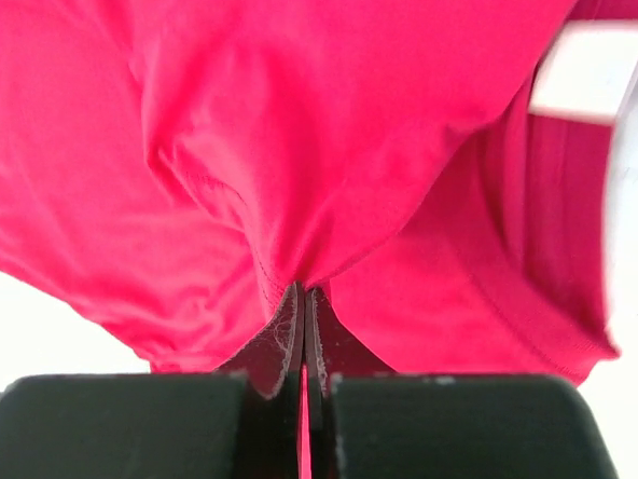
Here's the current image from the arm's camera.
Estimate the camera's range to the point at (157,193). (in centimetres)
23.6

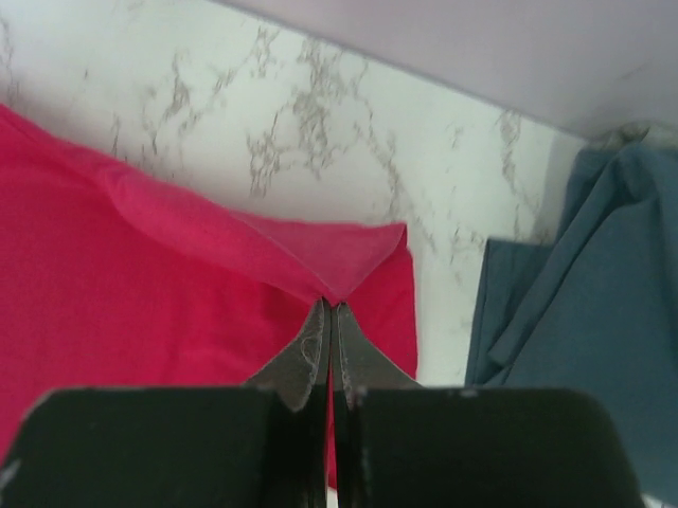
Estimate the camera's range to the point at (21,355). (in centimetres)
27.1

